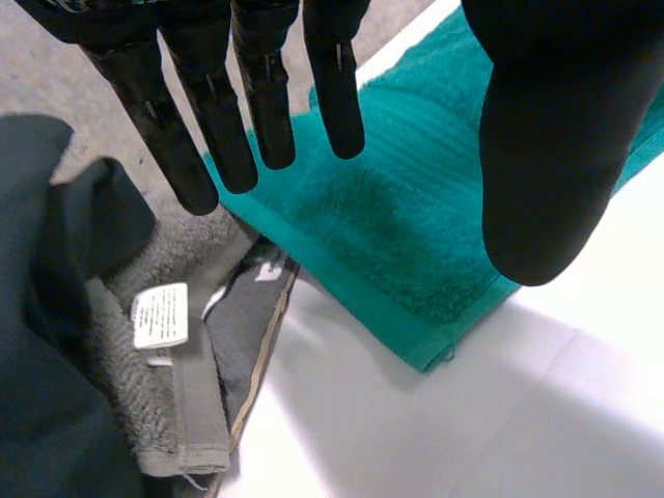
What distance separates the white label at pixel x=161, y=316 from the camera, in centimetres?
19.3 centimetres
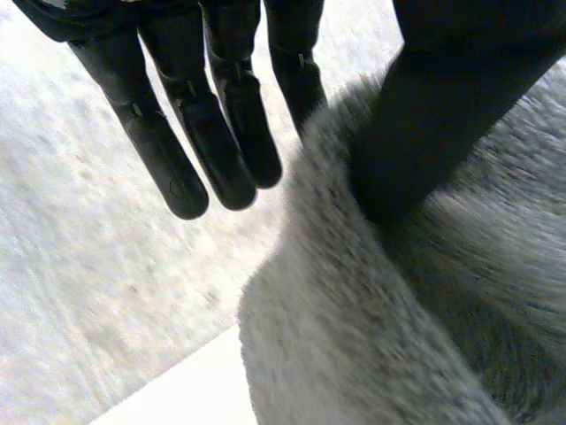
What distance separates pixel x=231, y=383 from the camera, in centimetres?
42.7 centimetres
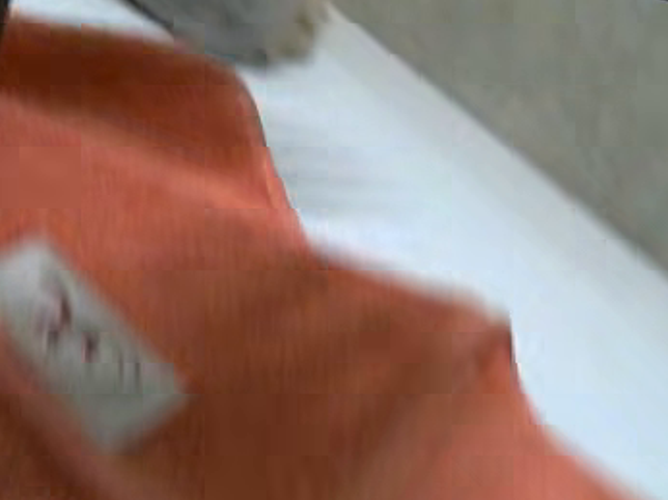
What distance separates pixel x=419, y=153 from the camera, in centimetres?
54.2 centimetres
